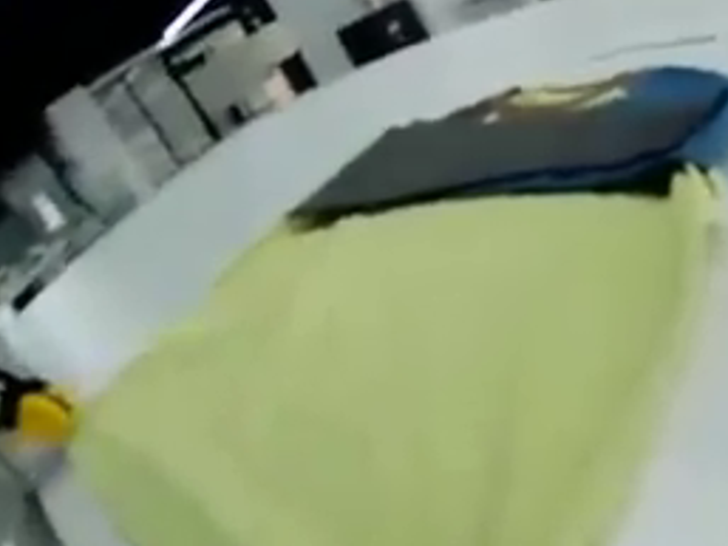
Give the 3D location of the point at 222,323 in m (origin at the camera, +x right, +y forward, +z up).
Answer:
(-0.091, 0.373, -0.030)

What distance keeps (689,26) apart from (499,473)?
1.749 ft

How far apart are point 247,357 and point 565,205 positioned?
0.178 m

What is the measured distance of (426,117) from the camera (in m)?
0.603

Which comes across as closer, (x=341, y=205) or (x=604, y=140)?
(x=604, y=140)

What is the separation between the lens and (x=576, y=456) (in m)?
0.143

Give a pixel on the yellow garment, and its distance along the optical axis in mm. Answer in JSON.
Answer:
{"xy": [429, 400], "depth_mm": 199}

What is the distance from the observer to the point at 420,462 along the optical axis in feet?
0.570

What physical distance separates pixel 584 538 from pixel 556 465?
0.025 meters

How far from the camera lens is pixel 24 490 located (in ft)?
1.168

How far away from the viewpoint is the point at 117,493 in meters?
0.265

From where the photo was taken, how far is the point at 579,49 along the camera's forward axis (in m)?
0.583

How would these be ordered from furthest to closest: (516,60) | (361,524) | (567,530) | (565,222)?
(516,60)
(565,222)
(361,524)
(567,530)

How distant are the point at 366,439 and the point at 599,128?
0.784 ft

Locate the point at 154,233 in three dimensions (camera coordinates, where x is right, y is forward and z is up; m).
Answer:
(-0.360, 0.986, 0.080)

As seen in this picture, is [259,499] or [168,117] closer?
[259,499]

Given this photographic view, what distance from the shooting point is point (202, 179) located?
1255mm

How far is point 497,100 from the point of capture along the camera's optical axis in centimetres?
49.6
